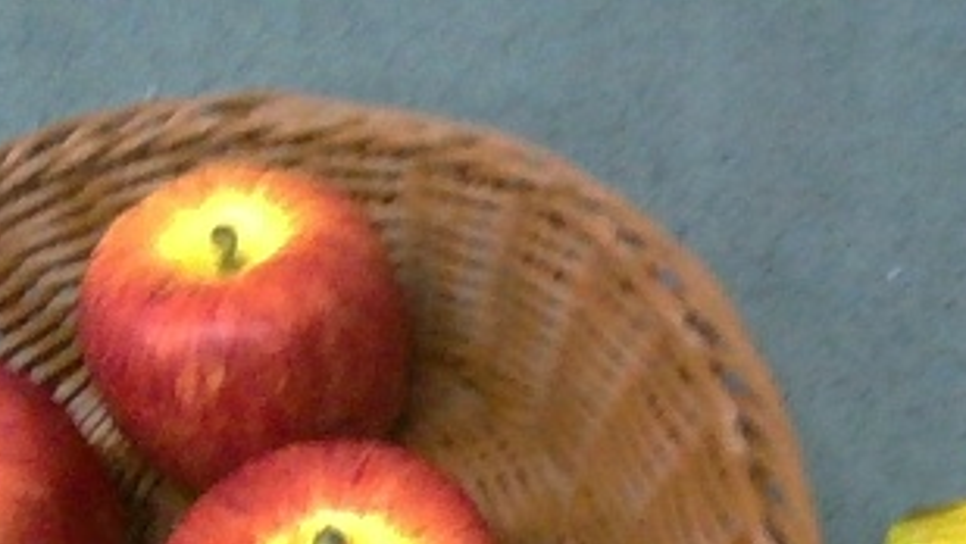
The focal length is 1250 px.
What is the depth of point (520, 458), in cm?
31.0
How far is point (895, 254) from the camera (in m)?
0.382
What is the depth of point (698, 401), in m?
0.263
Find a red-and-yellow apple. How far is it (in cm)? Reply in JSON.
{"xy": [245, 307], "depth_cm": 25.0}
